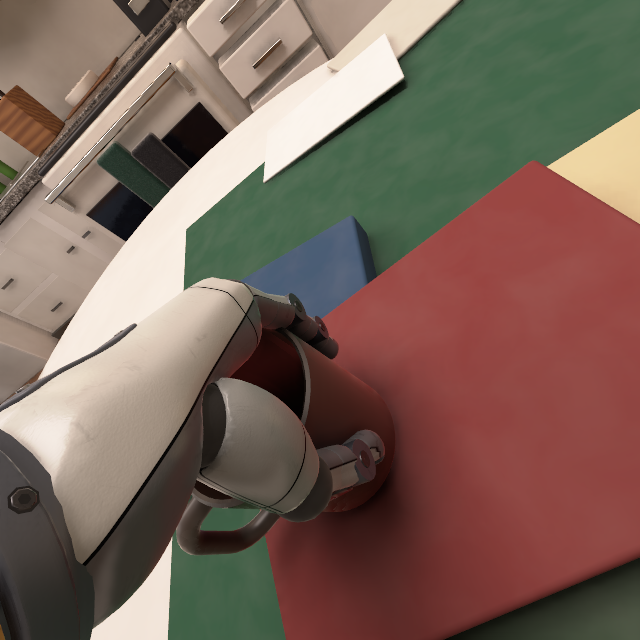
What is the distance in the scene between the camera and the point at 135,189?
2.00m

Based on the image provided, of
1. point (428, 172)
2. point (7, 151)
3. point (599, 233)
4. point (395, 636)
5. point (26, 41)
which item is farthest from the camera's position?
point (7, 151)

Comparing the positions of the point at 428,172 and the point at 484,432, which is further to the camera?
the point at 428,172

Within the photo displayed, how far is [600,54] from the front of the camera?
13.49 inches

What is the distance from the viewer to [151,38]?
6.448 feet

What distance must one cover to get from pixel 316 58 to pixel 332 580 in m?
2.23

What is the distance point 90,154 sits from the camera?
190.2 centimetres

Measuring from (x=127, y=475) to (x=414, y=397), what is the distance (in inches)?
7.02

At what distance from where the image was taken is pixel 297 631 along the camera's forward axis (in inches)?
7.94

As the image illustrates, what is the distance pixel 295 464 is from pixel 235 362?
3.6 cm

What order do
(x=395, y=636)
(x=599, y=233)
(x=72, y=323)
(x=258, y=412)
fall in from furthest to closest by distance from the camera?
(x=72, y=323)
(x=599, y=233)
(x=395, y=636)
(x=258, y=412)

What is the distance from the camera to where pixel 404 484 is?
203mm

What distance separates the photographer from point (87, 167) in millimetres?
2021

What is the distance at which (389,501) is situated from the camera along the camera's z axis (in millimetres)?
203

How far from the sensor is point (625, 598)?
0.523 ft

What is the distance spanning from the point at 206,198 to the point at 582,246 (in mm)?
703

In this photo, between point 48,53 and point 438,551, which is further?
point 48,53

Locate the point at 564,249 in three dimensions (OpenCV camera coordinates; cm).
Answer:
(13.7, -4.0, 20.7)

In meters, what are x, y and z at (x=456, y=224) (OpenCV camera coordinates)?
(0.094, -0.066, 0.256)

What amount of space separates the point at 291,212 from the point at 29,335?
356.1 centimetres

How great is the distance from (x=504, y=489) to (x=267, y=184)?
0.56 meters

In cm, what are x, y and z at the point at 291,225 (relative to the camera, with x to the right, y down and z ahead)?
(-3.9, -13.0, 51.0)

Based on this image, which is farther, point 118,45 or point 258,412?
point 118,45
